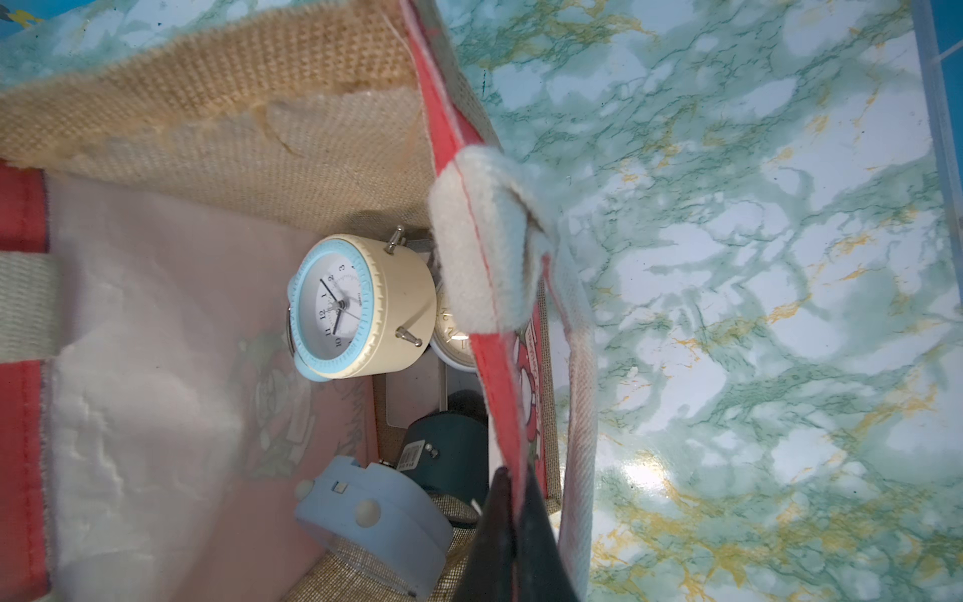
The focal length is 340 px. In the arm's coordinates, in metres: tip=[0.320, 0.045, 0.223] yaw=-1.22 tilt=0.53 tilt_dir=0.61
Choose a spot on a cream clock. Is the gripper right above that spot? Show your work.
Cream clock: pixel (362, 297)
Spot straight below the gripper: (530, 369)
Offset right in the picture ~ -0.087 m
Offset up in the picture ~ 0.054 m
Picture right, in the arm's axes = (cos(yaw), sin(yaw)) = (cos(-1.22), sin(-1.22)) = (0.344, -0.939)
Picture up, in the arm's axes = (-sin(yaw), cos(yaw)) = (0.939, 0.344)
Move = offset right * picture right + offset up * picture up = -0.087 * (0.344, -0.939) + 0.054 * (0.939, 0.344) = (0.021, 0.100) m
Target = tip + move = (0.320, 0.045) + (0.021, 0.100) = (0.341, 0.145) m
Length of the move = sqrt(0.021**2 + 0.100**2) = 0.102 m
Lined up (within 0.02 m)? 0.102 >= 0.02, so no
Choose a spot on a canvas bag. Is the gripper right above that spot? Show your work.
Canvas bag: pixel (269, 118)
Spot straight below the gripper: (530, 369)
Offset right in the picture ~ -0.070 m
Offset up in the picture ~ 0.100 m
Picture right, in the arm's axes = (cos(yaw), sin(yaw)) = (cos(-1.22), sin(-1.22)) = (0.344, -0.939)
Picture up, in the arm's axes = (-sin(yaw), cos(yaw)) = (0.939, 0.344)
Move = offset right * picture right + offset up * picture up = -0.070 * (0.344, -0.939) + 0.100 * (0.939, 0.344) = (0.070, 0.100) m
Target = tip + move = (0.320, 0.045) + (0.070, 0.100) = (0.390, 0.145) m
Length of the move = sqrt(0.070**2 + 0.100**2) = 0.122 m
Lined up (within 0.02 m)? 0.122 >= 0.02, so no
